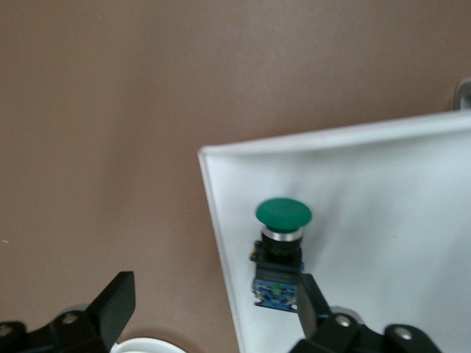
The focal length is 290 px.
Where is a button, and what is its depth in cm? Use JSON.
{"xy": [283, 212], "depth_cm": 20.2}
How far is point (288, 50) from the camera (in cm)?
24.9
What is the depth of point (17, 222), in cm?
37.5
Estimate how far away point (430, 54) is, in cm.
22.8
